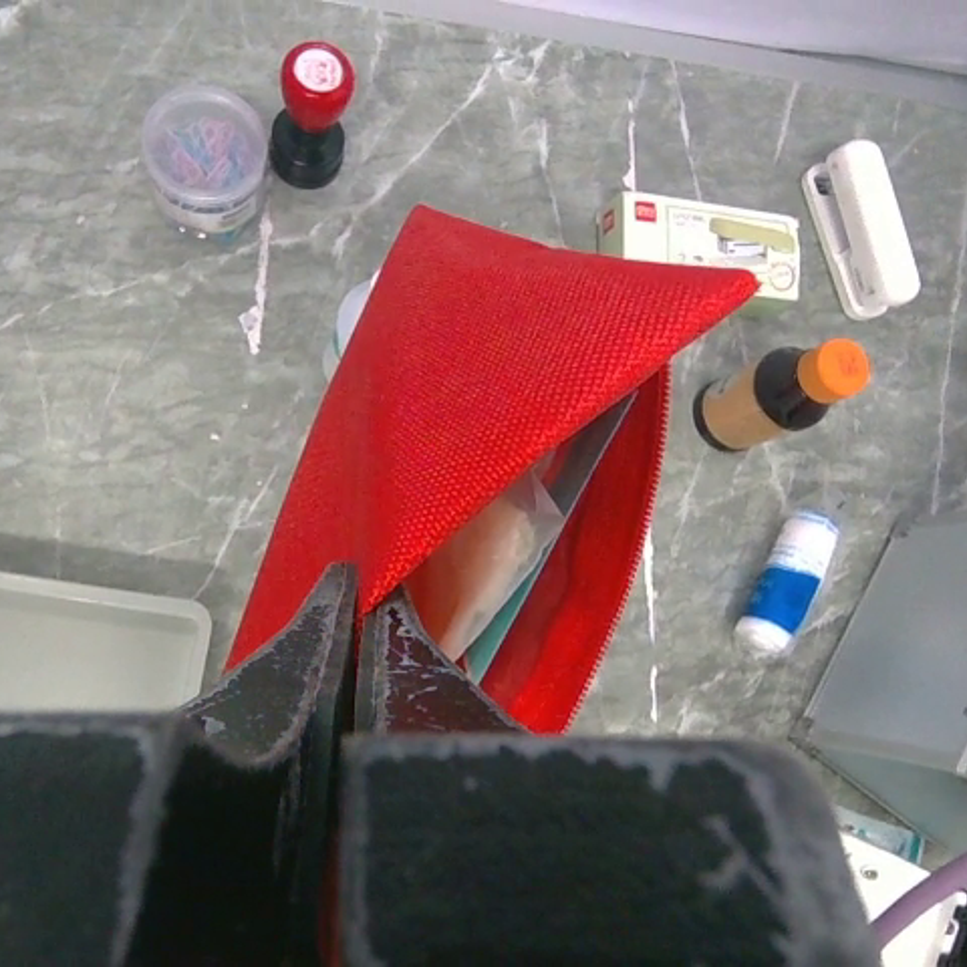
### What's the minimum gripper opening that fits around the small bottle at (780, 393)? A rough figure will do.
roughly 4 centimetres

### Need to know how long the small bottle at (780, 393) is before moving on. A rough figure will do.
About 10 centimetres.

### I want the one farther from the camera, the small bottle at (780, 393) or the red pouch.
The small bottle, I'd say.

